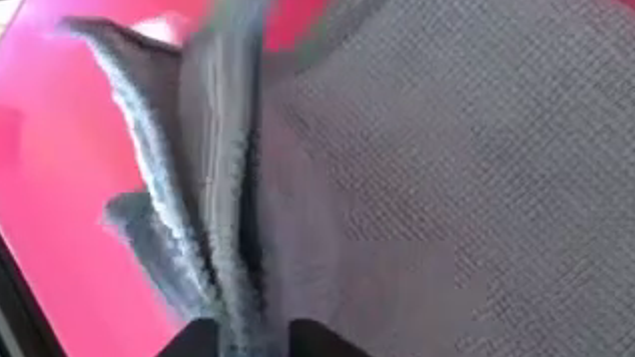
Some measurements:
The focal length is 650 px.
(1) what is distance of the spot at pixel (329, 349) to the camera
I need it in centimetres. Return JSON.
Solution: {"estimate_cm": 9.1}
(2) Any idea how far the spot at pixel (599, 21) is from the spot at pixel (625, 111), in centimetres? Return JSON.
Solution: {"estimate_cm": 2.1}
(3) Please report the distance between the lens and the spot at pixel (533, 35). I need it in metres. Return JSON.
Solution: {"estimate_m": 0.164}
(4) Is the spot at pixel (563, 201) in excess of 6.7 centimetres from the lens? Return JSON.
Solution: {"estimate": true}
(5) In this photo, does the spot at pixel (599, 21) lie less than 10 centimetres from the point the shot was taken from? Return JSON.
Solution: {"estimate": false}
